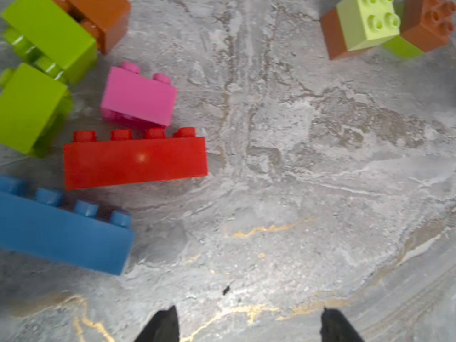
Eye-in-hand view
**Question:** Consider two statements: the blue lego brick at (22,225) is to the right of the pink brick at (138,98), and the blue lego brick at (22,225) is to the left of the pink brick at (138,98). Which statement holds, the first claim or the second claim?
**Answer:** The second claim

**Question:** Suppose a haze effect is added that grows stronger toward the top of the picture; which of the pink brick at (138,98) or the blue lego brick at (22,225) looks hazier?
**Answer:** The pink brick

**Question:** If the pink brick at (138,98) and the blue lego brick at (22,225) got mixed up and traded places, where would the blue lego brick at (22,225) sit relative to the pink brick at (138,98) afterward, right or left?
**Answer:** Right

**Question:** Were the photo printed and hung upside down on a wall, which of the pink brick at (138,98) or the blue lego brick at (22,225) would be seen nearer the floor?
**Answer:** The pink brick

